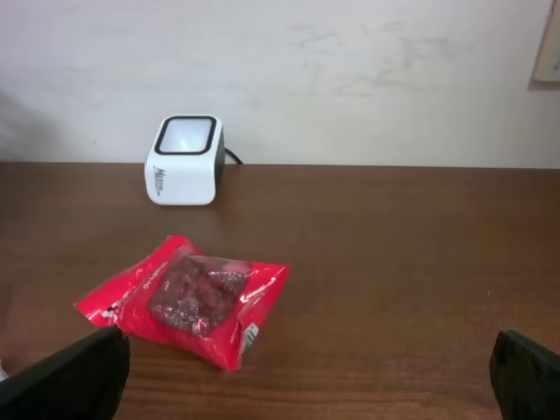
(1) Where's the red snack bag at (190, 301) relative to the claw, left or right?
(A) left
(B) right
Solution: (A)
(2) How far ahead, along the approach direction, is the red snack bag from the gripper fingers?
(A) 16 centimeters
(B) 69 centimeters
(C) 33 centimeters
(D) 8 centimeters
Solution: (A)
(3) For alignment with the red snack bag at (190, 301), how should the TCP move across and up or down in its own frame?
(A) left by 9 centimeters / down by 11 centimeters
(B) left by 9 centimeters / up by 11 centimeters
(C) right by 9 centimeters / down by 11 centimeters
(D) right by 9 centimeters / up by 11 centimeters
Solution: (A)
